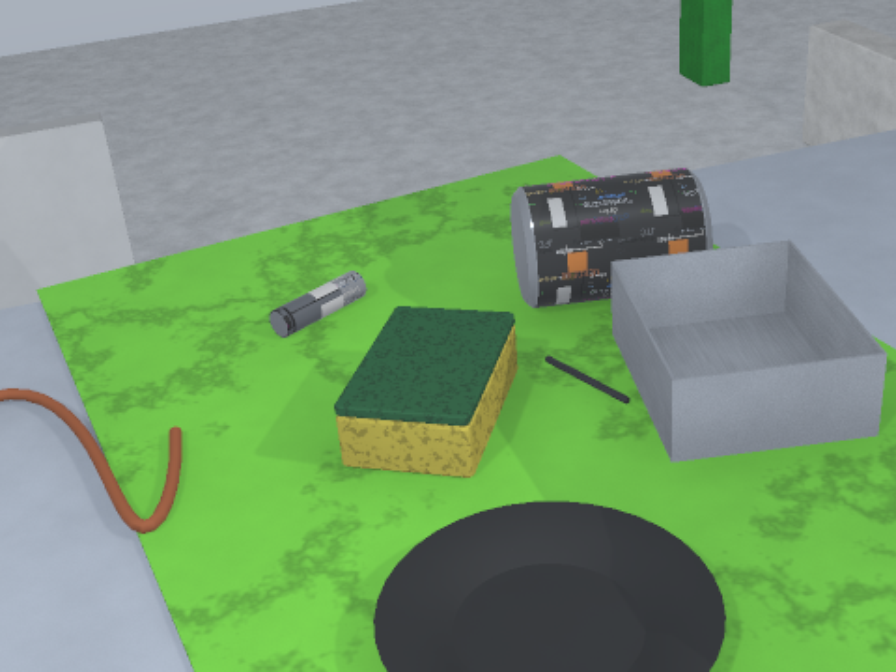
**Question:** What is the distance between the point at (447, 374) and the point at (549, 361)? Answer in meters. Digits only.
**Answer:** 0.09

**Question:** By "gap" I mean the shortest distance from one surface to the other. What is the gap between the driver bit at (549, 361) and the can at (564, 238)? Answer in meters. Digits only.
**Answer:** 0.04

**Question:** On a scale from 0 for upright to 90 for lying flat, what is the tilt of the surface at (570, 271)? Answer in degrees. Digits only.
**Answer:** 2

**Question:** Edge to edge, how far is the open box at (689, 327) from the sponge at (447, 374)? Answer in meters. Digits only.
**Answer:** 0.06

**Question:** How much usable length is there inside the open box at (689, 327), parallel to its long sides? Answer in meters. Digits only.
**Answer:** 0.13

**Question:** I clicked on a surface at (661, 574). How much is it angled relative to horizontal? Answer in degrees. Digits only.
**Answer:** 16

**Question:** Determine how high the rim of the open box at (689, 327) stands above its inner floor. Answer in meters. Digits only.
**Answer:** 0.05

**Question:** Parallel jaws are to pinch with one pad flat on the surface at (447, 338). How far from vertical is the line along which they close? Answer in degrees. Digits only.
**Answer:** 0

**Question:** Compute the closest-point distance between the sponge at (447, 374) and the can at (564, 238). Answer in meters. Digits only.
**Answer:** 0.05

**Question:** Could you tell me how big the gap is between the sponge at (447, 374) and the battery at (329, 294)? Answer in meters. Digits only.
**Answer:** 0.07

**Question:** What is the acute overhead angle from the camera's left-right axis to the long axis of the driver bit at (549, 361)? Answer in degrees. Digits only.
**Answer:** 52

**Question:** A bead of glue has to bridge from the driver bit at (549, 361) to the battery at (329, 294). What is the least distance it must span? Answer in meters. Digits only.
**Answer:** 0.14

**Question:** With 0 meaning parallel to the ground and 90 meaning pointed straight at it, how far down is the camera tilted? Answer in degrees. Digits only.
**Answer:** 29

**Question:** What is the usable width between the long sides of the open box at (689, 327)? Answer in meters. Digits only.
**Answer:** 0.10

